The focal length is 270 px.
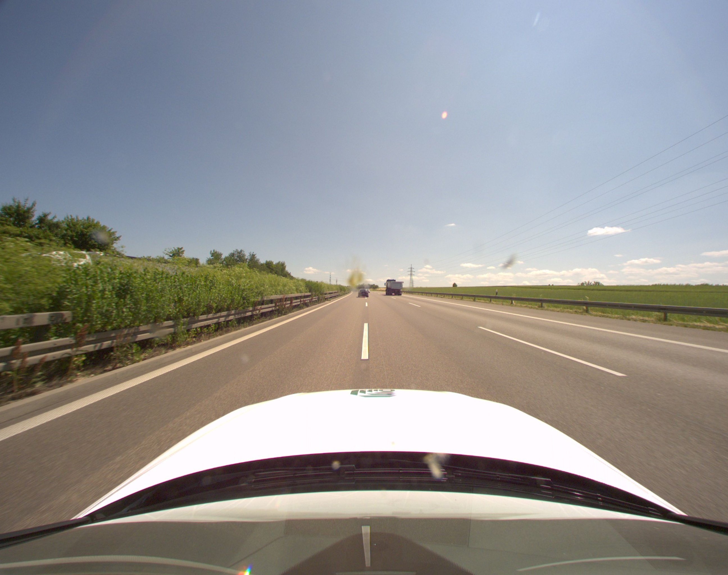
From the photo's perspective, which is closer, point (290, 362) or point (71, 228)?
point (290, 362)

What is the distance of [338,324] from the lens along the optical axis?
1223cm

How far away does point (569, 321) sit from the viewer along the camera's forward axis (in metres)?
12.1

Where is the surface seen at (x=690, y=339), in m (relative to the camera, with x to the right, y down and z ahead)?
(9.12, 1.51, 7.73)

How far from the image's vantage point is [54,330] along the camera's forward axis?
459 cm

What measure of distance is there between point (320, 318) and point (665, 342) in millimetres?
13034

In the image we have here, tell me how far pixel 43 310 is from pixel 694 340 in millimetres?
15057

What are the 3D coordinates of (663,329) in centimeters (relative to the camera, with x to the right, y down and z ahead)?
(1040, 153, 964)

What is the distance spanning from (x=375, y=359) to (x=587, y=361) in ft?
14.3

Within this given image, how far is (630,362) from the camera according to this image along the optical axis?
543 cm

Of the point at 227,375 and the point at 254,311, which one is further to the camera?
the point at 254,311

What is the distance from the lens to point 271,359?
6195 millimetres

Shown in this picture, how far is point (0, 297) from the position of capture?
3.96 m

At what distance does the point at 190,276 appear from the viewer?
792 cm

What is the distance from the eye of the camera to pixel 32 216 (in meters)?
25.9

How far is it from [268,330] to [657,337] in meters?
12.7

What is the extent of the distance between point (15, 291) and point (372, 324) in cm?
975

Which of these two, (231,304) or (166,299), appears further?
(231,304)

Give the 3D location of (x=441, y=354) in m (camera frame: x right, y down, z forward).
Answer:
(1.69, 1.57, 6.32)

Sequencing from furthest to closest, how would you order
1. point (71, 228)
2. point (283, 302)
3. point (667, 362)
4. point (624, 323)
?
point (71, 228) > point (283, 302) > point (624, 323) > point (667, 362)

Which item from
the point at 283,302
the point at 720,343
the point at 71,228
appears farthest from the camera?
the point at 71,228

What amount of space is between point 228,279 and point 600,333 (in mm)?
13329

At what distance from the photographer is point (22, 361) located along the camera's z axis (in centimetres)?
384
